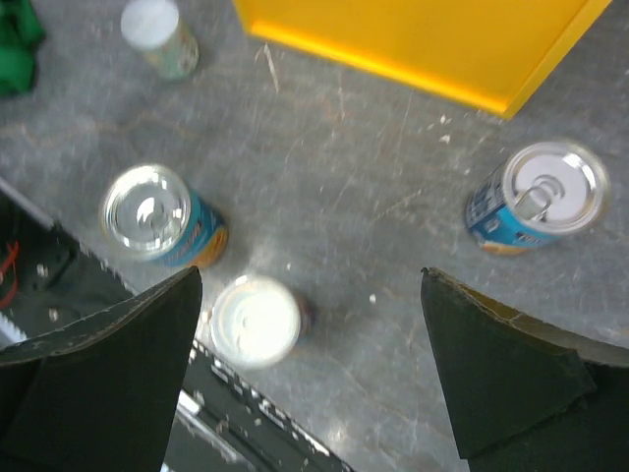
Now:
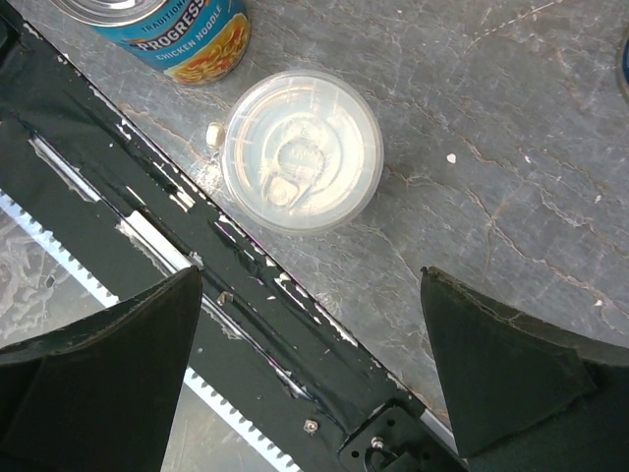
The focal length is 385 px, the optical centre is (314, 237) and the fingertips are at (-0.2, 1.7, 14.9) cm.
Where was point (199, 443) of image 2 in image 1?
out of view
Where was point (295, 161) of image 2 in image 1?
[252, 324]
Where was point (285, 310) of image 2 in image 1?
[269, 431]
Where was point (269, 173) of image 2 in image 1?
[238, 334]
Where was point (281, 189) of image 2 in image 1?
[246, 341]
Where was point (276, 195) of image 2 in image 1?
[244, 345]
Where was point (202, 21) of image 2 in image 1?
[196, 243]
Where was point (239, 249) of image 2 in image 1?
[230, 385]
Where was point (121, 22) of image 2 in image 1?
[150, 255]
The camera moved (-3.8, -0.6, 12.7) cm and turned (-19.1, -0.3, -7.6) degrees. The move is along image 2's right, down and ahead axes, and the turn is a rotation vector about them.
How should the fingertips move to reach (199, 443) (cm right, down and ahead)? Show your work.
In image 1: out of view, so can't triangulate
Depth by eye ≈ 32.6 cm
Right of the camera ≈ -9.9 cm
Down from the camera ≈ 17.7 cm
Offset = (right, down, depth) - fingertips = (-9.9, 17.7, 32.6) - (-0.2, 1.7, 14.9) = (-9.7, 16.0, 17.7) cm
If I closed now, would that point be between the fingertips? no
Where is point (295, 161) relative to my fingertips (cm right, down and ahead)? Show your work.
In image 1: (252, 324)
Lens distortion: small
Corrected for the turn = (252, 324) rotated by (19.1, 0.3, 7.6) degrees = (253, 186)
Disparity in x = 253 - 295 = -42 px
Pixels from centre = 253 - 314 = -61 px
Depth = (focal length · move right - pixels from centre · move ahead) / disparity = (385 · (-3.8) - (-61) · 12.7) / (-42) = (-1463 - (-774.7)) / (-42) = -688.3 / (-42) = 16.4 cm
Right of the camera = (x - centre x) · depth / focal length = (295 - 314) · 16.4 / 385 = -0.8 cm
Down from the camera = (y - centre y) · depth / focal length = (161 - 237) · 16.4 / 385 = -3.2 cm
Offset = (right, down, depth) - fingertips = (-0.8, -3.2, 16.4) - (-0.2, 1.7, 14.9) = (-0.6, -4.9, 1.5) cm
If I closed now, would that point be between the fingertips? no
